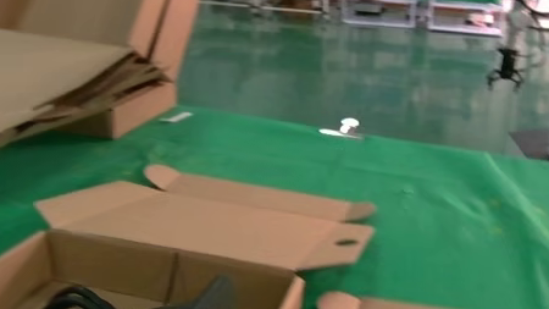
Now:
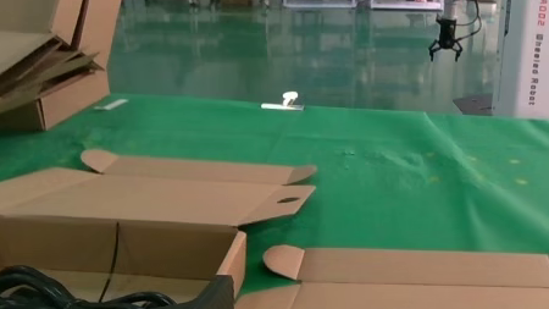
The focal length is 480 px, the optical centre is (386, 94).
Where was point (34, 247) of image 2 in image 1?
[95, 267]
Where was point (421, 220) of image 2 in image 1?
[484, 278]
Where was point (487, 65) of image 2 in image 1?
[544, 95]
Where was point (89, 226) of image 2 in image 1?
[148, 253]
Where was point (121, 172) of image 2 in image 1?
[181, 191]
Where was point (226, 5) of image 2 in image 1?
[287, 17]
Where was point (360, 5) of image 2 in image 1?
[418, 26]
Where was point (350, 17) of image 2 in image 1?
[407, 37]
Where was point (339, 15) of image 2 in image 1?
[396, 34]
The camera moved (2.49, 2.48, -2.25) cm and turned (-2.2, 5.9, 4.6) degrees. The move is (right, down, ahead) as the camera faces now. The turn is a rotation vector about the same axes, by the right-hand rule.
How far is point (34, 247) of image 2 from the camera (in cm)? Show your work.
Match in image 1: (95, 267)
Lens distortion: too large to triangulate
Depth ≈ 43.1 cm
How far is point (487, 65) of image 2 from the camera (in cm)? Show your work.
Match in image 1: (544, 95)
Lens distortion: small
Corrected for the turn = (544, 95) rotated by (2.2, -5.9, -4.6) degrees = (490, 66)
Parallax in x = 490 − 487 = 3 px, too small to triangulate
Depth ≈ 381.6 cm
